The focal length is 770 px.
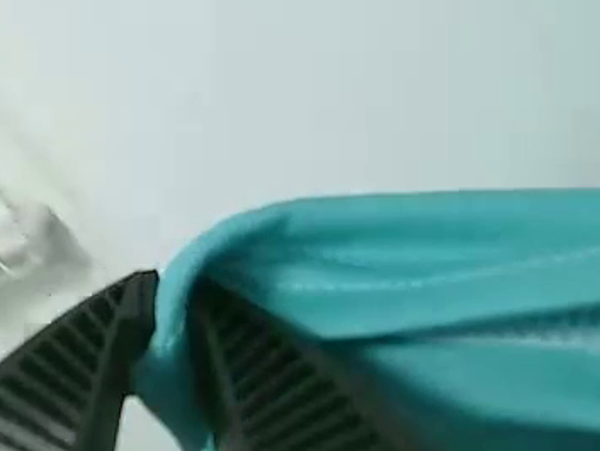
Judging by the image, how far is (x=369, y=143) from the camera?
1.619 feet

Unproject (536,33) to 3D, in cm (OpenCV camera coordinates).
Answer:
(13.7, -11.3, 46.2)

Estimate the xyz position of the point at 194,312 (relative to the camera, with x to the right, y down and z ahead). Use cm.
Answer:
(-1.7, 1.4, 12.3)

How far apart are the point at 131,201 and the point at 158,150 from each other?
0.152ft

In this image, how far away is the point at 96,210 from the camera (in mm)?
522

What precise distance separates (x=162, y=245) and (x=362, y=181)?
0.483 feet

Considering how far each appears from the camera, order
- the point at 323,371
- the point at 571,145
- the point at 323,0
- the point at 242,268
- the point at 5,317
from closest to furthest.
the point at 323,371 → the point at 242,268 → the point at 323,0 → the point at 571,145 → the point at 5,317

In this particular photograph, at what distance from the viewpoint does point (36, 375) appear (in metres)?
0.101

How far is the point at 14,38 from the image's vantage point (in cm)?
45.1

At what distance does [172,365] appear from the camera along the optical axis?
4.78 inches

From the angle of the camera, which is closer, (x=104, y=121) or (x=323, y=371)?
(x=323, y=371)

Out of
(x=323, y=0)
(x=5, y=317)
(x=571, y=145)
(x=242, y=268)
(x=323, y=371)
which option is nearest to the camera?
(x=323, y=371)

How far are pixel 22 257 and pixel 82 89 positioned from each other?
14.1 cm

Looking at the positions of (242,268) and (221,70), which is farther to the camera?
(221,70)

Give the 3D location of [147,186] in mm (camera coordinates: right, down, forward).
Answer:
(-103, -26, 512)

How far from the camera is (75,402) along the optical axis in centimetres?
9.7

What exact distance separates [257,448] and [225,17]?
0.383 metres

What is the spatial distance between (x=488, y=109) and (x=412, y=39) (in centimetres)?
6.8

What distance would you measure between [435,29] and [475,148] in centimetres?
8.3

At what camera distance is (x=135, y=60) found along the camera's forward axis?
458 millimetres

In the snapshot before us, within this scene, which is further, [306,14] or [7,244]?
[7,244]

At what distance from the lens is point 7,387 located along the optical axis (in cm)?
9.8

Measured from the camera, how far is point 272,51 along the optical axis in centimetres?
45.6
